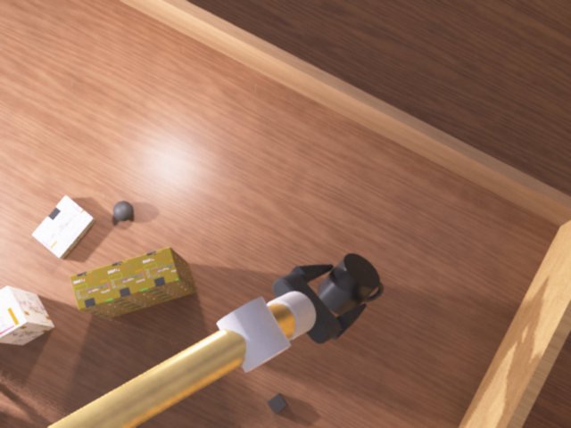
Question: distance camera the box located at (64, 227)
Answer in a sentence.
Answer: From where the picture was taken, the box located at (64, 227) is about 7.3 feet away.

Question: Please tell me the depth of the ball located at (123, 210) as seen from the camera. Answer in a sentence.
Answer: The distance from the camera to the ball located at (123, 210) is 7.3 feet.

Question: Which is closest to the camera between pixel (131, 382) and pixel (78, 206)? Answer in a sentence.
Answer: Measured from the camera, the closer of pixel (131, 382) and pixel (78, 206) is pixel (131, 382).

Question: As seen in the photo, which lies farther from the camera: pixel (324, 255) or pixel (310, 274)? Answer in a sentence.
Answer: Of pixel (324, 255) and pixel (310, 274), the more remote from the camera is pixel (324, 255).

